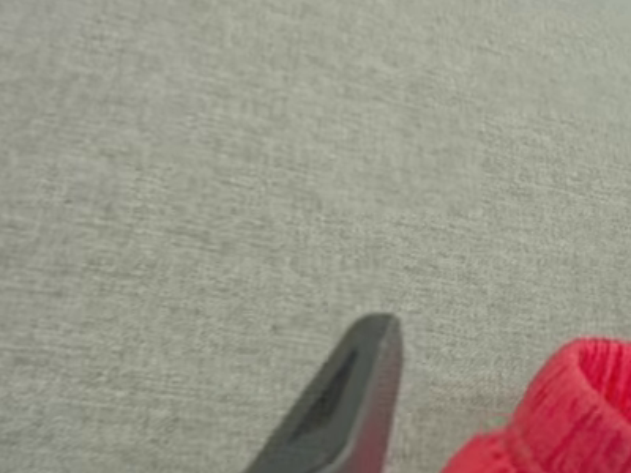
Question: Where along the depth axis is point column 295, row 219, counting from the camera? In millimetres, please. Just the number.
Answer: 197

Question: How far does the camera sit from point column 335, row 178? In millimetres, please. Just the number.
Answer: 208

Question: Tell me the distance from the viewpoint to point column 404, row 40. In millimetres, please. Just the number.
Answer: 257

Question: Depth ordering question: point column 325, row 401 in front of point column 475, row 218 relative to the camera?
Answer: Yep

Question: At what distance from the camera does point column 213, row 201 appear? In millimetres, please. Just the number.
Answer: 196

Question: distance from camera to point column 158, row 32? In millimetres, please. Just the number.
Answer: 231

